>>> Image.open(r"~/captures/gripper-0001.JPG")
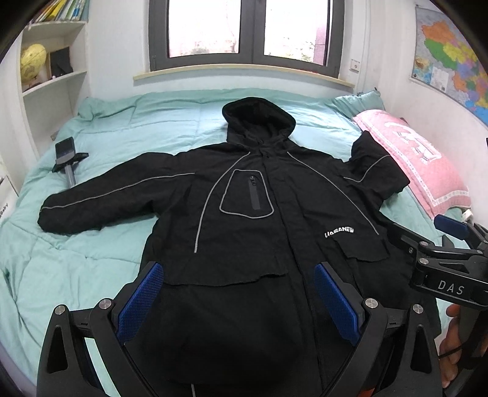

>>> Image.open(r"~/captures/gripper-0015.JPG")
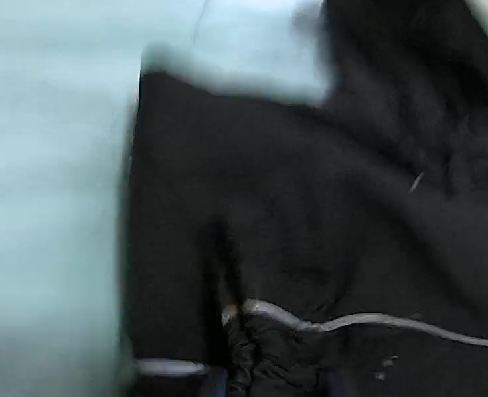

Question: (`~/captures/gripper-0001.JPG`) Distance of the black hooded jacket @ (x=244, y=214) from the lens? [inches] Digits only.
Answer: 14.6

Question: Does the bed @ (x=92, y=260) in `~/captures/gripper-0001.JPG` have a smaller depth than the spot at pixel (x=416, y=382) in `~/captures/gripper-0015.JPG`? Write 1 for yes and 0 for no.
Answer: 0

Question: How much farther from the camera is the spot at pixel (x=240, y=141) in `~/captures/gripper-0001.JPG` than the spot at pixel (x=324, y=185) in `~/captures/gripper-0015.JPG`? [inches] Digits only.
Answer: 14.6

